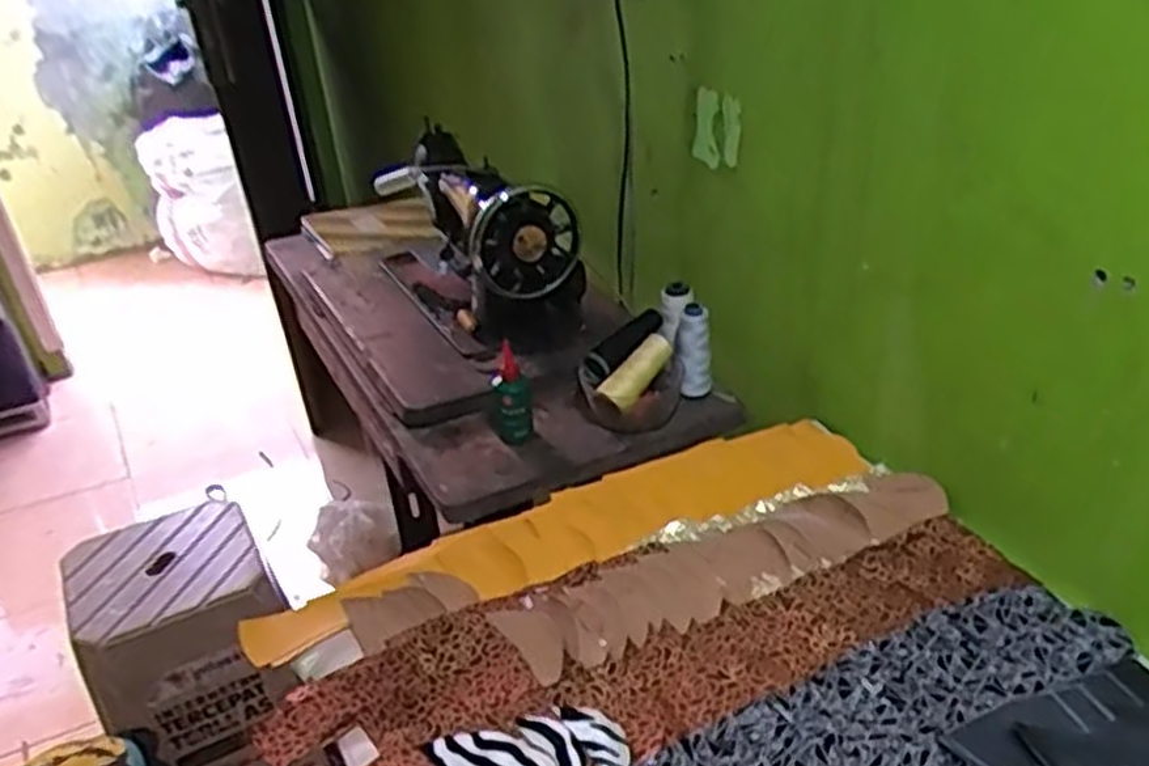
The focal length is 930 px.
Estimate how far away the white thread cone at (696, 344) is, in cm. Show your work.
Endpoints: (691, 302), (696, 399)
Actual size ≈ 11.7 cm
Size in pixels = sqrt((696 - 691)^2 + (399 - 302)^2) = 97 px
Distance from the camera = focal length * actual size / size in pixels = 930 * 11.7 / 97 = 112.2 cm
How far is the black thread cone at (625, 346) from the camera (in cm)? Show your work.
Endpoints: (581, 379), (659, 311)
Actual size ≈ 12.2 cm
Size in pixels = sqrt((659 - 581)^2 + (379 - 311)^2) = 103 px
Distance from the camera = focal length * actual size / size in pixels = 930 * 12.2 / 103 = 110.2 cm
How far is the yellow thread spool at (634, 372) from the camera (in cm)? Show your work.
Endpoints: (607, 404), (670, 341)
Actual size ≈ 10.4 cm
Size in pixels = sqrt((670 - 607)^2 + (404 - 341)^2) = 89 px
Distance from the camera = focal length * actual size / size in pixels = 930 * 10.4 / 89 = 108.7 cm
